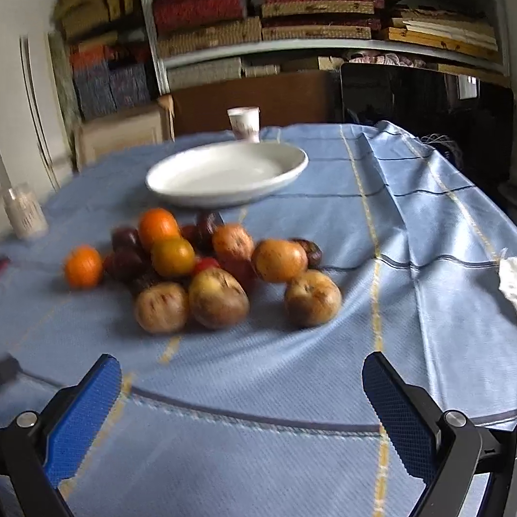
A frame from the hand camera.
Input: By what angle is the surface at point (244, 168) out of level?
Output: About 3°.
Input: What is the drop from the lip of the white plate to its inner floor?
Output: About 32 millimetres.
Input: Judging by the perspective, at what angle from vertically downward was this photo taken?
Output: About 55°.
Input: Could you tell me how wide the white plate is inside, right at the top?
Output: About 246 millimetres.
